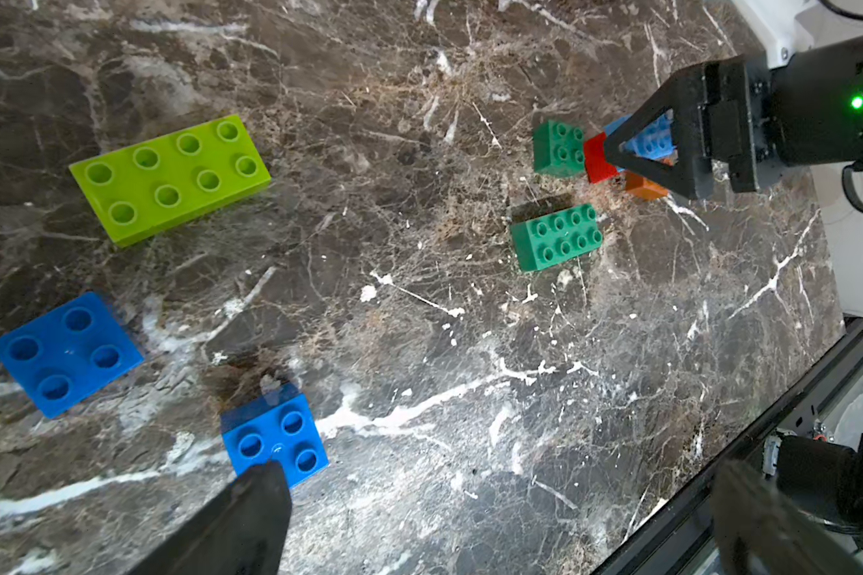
The forward offset of the green square near (555, 140) from the gripper's fingertips along the gripper's axis is 24.4 centimetres.
The forward offset of the blue brick near (69, 351) from the gripper's fingertips along the gripper's axis is 6.4 centimetres.
The forward offset of the blue square near (651, 146) from the gripper's fingertips along the gripper's axis is 22.9 centimetres.
The forward offset of the lime green brick near (156, 183) from the gripper's fingertips along the gripper's axis is 10.9 centimetres.
The lateral offset of the lime green brick near (156, 183) from the gripper fingertips is 14.0 centimetres left.
